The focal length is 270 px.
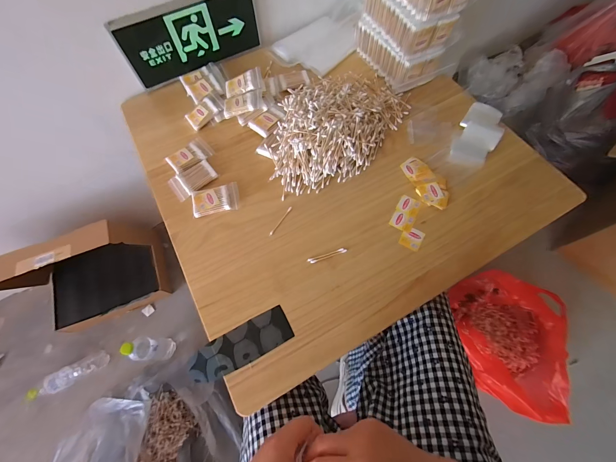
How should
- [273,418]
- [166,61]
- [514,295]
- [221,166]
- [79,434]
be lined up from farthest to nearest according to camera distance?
[514,295]
[79,434]
[166,61]
[221,166]
[273,418]

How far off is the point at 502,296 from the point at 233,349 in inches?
35.49

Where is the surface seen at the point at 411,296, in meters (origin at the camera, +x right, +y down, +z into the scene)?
(0.187, 0.118, 0.491)

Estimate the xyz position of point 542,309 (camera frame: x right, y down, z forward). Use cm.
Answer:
(72.5, 24.1, 84.4)

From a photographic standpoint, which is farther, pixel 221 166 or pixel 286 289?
pixel 221 166

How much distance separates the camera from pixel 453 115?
2.205 ft

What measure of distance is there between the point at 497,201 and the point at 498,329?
0.597 m

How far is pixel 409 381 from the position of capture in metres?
0.480

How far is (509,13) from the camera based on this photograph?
175.9 centimetres

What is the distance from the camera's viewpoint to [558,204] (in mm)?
583

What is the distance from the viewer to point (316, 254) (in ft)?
1.721

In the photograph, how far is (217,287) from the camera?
504 millimetres

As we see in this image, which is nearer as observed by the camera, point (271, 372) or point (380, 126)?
point (271, 372)

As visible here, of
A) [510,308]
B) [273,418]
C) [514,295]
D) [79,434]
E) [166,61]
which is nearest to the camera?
[273,418]

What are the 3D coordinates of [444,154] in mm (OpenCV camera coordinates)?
(308, -173, 616)

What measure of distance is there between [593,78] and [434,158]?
1.166m

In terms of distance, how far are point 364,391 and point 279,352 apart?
0.629 feet

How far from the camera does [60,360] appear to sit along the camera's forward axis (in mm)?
932

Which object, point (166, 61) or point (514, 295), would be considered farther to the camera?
point (514, 295)

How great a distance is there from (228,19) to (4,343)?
1319 millimetres

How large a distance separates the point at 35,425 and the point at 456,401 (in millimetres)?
1271

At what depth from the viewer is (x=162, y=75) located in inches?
27.28

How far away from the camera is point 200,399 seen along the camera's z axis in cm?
83.0
